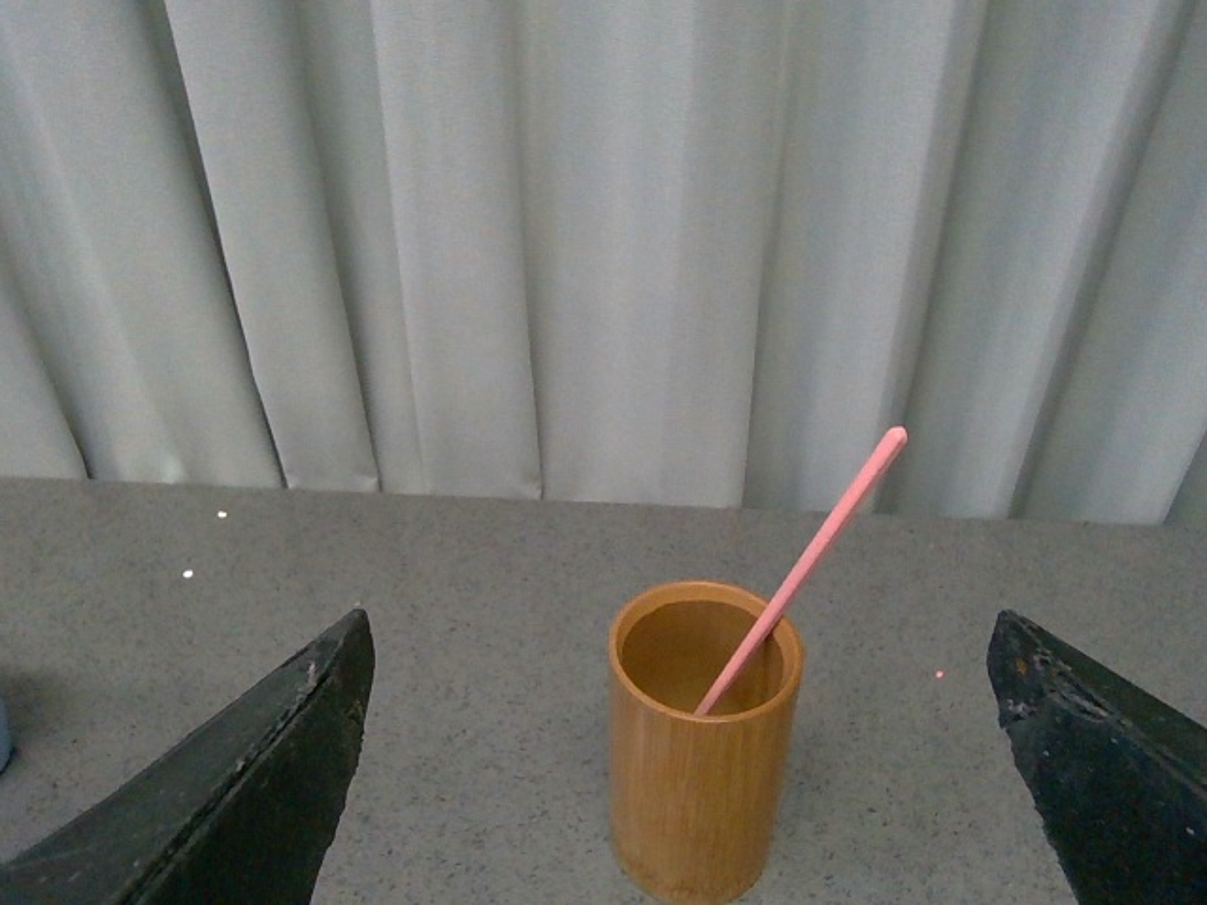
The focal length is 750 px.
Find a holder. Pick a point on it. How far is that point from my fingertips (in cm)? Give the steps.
Where the fingertips would meet: pixel (663, 630), depth ≈ 10.0 cm
Holder: pixel (702, 783), depth ≈ 29.9 cm
Forward = object depth − fingertip depth = 29.9 − 10.0 = 19.9 cm
Right of the fingertips ≈ 3.1 cm
Down from the fingertips ≈ 10.6 cm
Straight-line distance = √(forward² + right² + down²) = √(19.9² + 3.1² + 10.6²) = 22.8 cm
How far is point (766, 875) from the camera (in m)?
0.359
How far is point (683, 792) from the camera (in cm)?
30.4
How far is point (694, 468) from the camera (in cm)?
61.8
